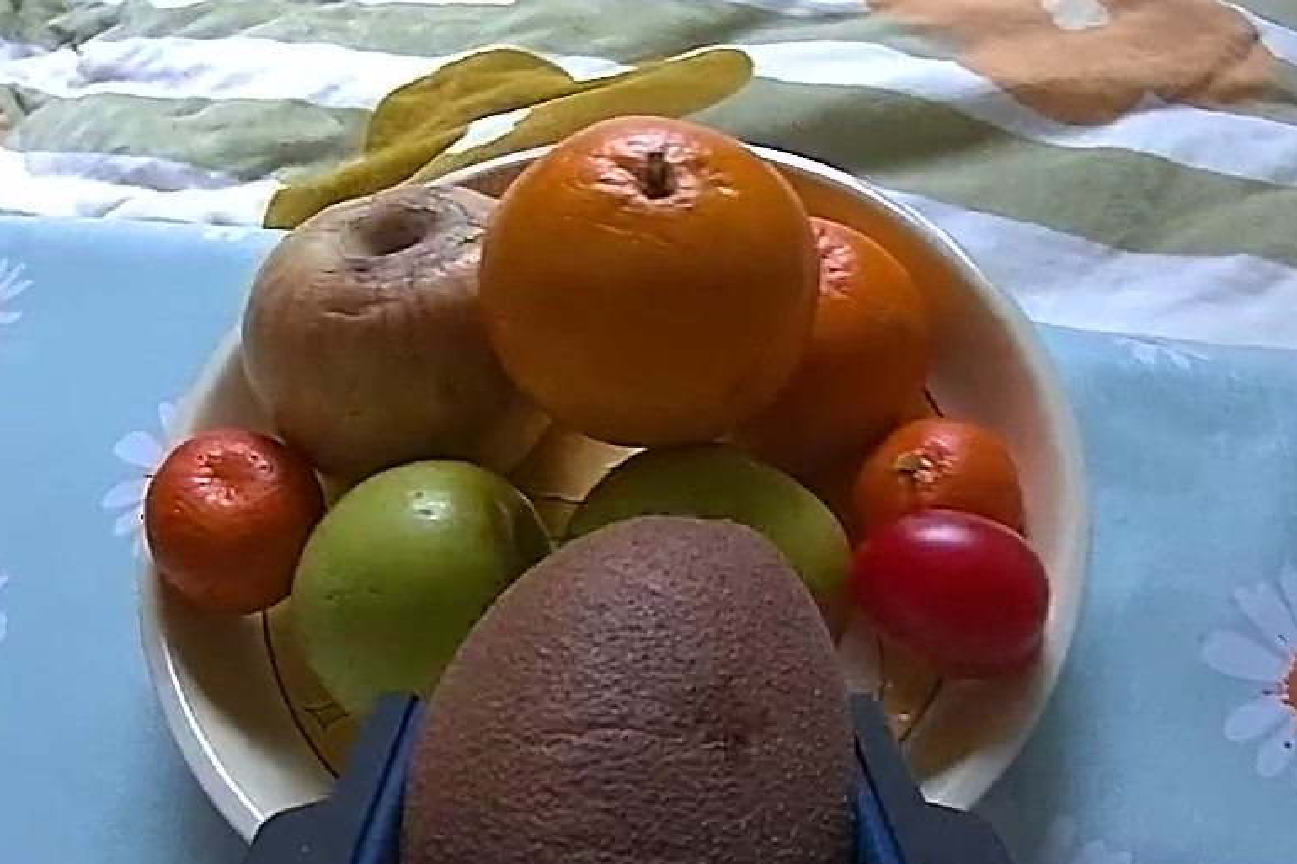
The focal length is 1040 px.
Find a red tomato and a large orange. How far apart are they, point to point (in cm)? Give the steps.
Red tomato: pixel (947, 586), depth: about 16.7 cm
Large orange: pixel (647, 258), depth: about 15.9 cm
Gap in the image plane: about 7.3 cm
Depth gap = 16.7 - 15.9 = 0.8 cm
Total distance = sqrt(gap in the image plane^2 + depth gap^2) = sqrt(7.3^2 + 0.8^2) = 7.3 cm
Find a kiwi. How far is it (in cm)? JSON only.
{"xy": [629, 829], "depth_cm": 8.8}
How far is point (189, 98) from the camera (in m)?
0.710
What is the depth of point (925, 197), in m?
0.538
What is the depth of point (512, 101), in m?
0.627
